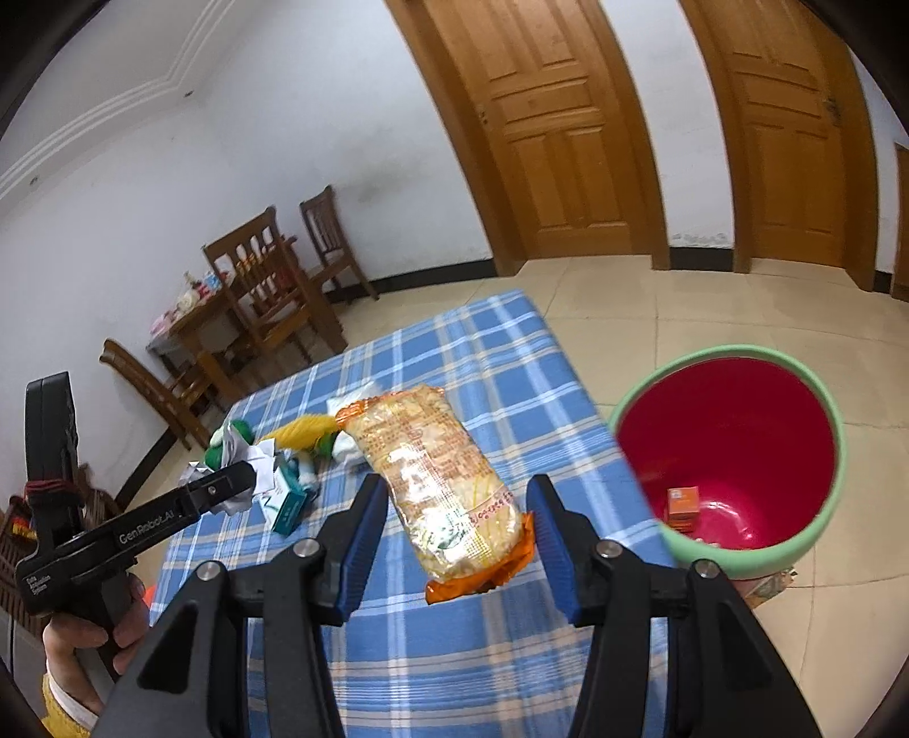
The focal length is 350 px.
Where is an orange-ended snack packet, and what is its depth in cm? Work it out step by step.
Pixel: (438, 477)
Endpoints: (395, 505), (484, 455)
Span in pixels = √((484 - 395)² + (505 - 455)²) = 102 px
True span ≈ 3.5 cm
Depth = focal length × true span / span in pixels = 350 × 3.5 / 102 = 12.0 cm
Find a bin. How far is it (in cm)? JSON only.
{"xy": [733, 448], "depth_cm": 33.4}
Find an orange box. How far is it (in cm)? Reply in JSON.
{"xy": [682, 502], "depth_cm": 37.4}
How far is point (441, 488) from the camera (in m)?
0.110
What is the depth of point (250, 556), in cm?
28.1
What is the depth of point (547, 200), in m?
1.684
